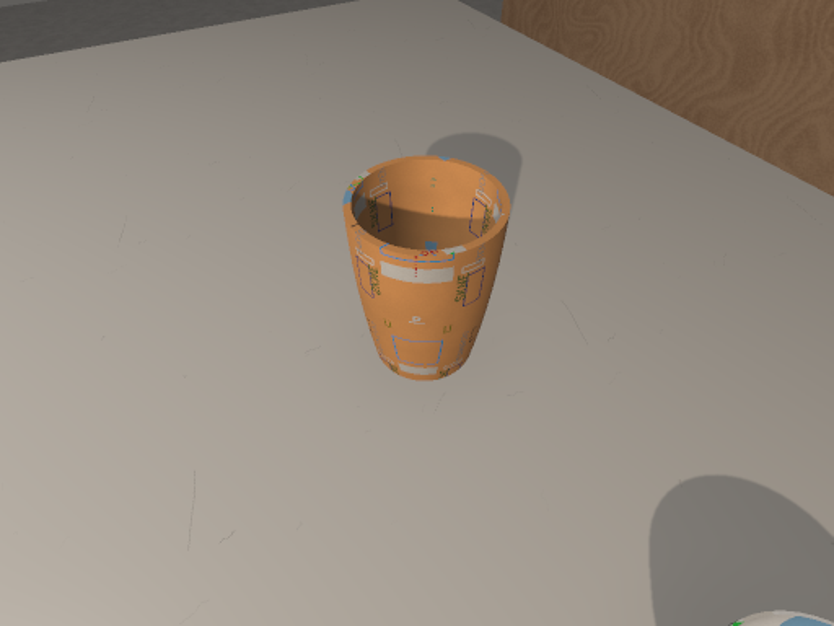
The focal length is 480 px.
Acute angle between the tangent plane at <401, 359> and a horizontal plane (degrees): 82
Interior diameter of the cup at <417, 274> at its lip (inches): 2.7
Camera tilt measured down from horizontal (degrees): 49
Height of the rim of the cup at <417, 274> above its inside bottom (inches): 3.7
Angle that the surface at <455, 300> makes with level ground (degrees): 87
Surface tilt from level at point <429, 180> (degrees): 89
